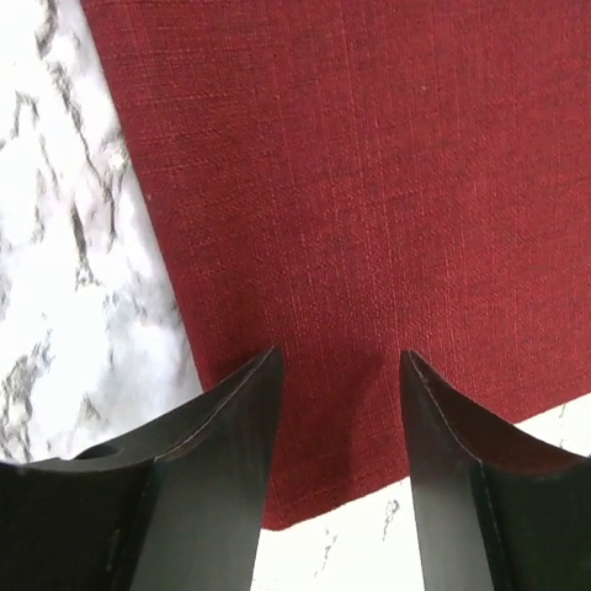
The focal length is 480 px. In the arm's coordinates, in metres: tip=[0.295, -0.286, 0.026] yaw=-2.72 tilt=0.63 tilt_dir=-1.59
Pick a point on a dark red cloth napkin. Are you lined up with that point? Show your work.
Dark red cloth napkin: at (494, 187)
Where the gripper would land if lowered straight down: (328, 353)
Offset right in the picture ≈ 0.056 m
Offset up in the picture ≈ 0.052 m
Picture right, in the arm's axes = (cos(yaw), sin(yaw)) = (cos(-2.72), sin(-2.72)) = (-0.912, -0.409)
Picture up, in the arm's axes = (-sin(yaw), cos(yaw)) = (0.409, -0.912)
Move = offset right * picture right + offset up * picture up = 0.056 * (-0.912, -0.409) + 0.052 * (0.409, -0.912) = (-0.030, -0.070) m
New position = tip + move = (0.295, -0.286) + (-0.030, -0.070) = (0.265, -0.356) m
Length of the move = sqrt((-0.030)^2 + (-0.070)^2) = 0.076 m
Lined up (within 0.02 m)? 0.076 >= 0.02, so no
